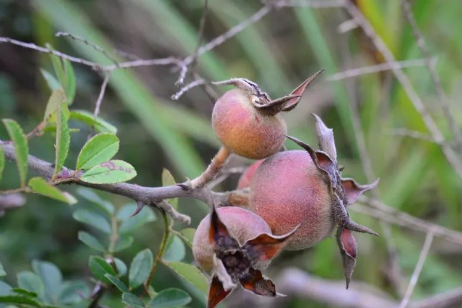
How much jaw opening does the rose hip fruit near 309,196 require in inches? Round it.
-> 1in
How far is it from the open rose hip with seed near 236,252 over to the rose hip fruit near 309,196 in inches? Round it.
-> 1in
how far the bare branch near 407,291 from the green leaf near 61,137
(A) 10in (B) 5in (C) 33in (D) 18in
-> B
